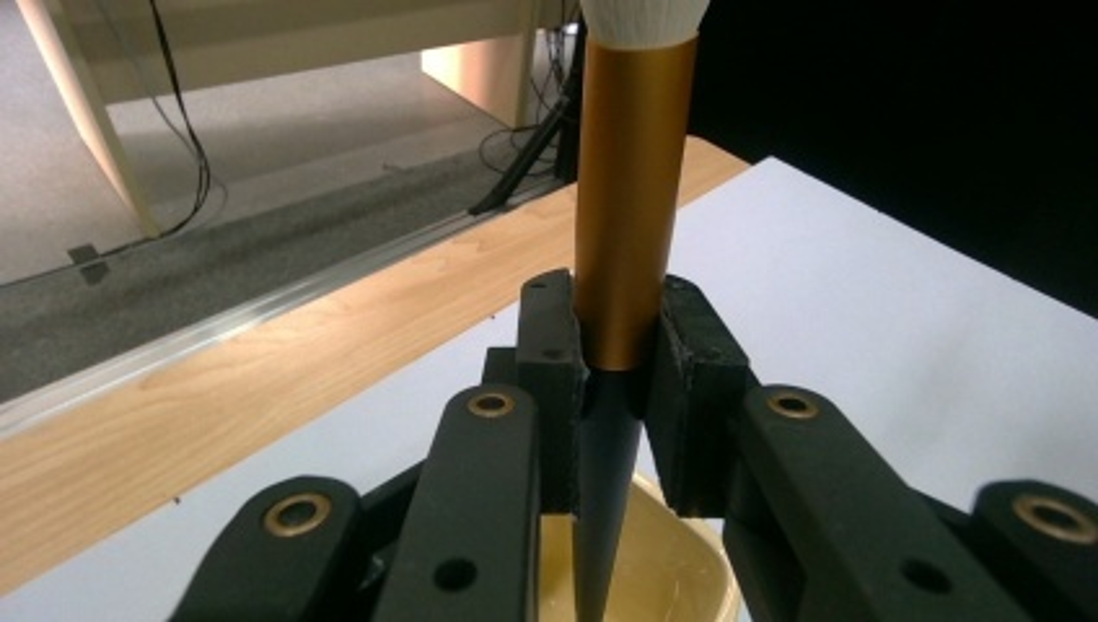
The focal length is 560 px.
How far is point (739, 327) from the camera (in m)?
0.403
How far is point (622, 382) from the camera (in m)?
0.094
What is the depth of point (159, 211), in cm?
142.1
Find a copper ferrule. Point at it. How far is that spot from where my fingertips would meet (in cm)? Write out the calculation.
Where the fingertips would meet: at (597, 348), depth ≈ 11.4 cm
Copper ferrule: at (638, 81), depth ≈ 7.4 cm
Ahead = object depth - fingertip depth = 7.4 - 11.4 = -4.0 cm
Right of the fingertips ≈ 0.2 cm
Down from the fingertips ≈ -3.8 cm
Straight-line distance = sqrt(ahead^2 + right^2 + down^2) = sqrt((-4.0)^2 + 0.2^2 + (-3.8)^2) = 5.5 cm
